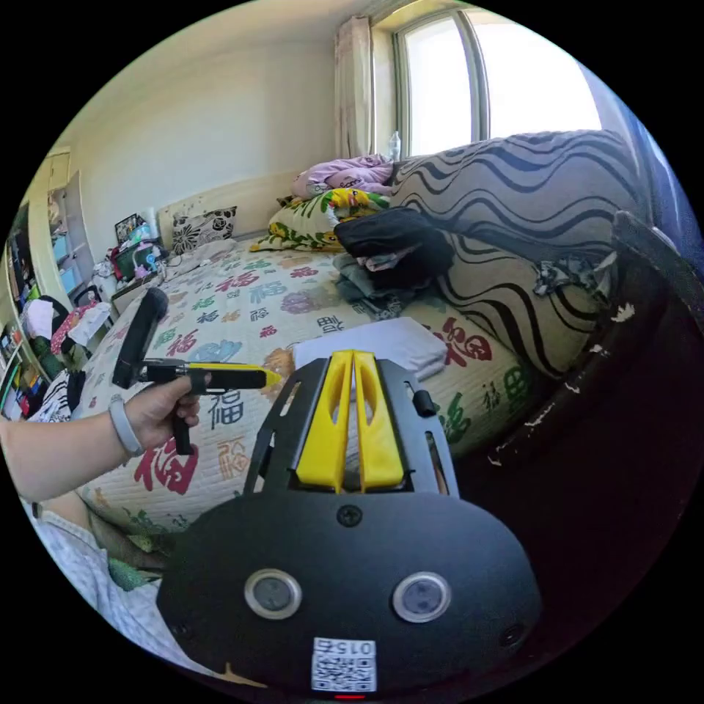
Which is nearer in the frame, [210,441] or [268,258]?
[210,441]

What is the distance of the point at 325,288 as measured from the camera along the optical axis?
2.497ft

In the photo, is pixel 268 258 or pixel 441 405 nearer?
pixel 441 405

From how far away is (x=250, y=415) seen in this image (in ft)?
1.190

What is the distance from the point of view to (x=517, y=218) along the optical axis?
37.0cm

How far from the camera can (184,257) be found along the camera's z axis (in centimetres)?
130.4

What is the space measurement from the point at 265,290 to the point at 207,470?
69.9cm

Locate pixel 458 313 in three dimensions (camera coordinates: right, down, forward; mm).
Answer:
(341, -150, 621)

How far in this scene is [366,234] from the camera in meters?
0.559

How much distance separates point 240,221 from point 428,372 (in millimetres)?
2343

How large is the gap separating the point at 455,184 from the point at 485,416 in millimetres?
734

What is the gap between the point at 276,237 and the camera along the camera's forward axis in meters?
1.291

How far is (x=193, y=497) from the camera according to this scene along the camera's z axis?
24.3 cm

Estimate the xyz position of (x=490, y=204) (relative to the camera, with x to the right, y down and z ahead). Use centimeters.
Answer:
(39.5, -45.0, 42.0)

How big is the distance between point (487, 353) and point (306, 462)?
1.869 ft

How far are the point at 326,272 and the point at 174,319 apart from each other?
2.316 feet

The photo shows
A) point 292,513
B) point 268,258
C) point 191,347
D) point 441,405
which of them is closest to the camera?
point 292,513

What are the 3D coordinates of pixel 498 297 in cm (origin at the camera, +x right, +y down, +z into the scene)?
(39.5, -17.1, 47.5)

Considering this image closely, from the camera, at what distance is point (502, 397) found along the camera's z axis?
1.473 feet

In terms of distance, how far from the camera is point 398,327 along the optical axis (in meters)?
0.514

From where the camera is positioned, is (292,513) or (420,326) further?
(420,326)

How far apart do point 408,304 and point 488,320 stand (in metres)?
0.261

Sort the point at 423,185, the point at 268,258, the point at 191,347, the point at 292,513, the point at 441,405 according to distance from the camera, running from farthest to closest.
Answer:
the point at 268,258 > the point at 423,185 > the point at 191,347 > the point at 441,405 > the point at 292,513
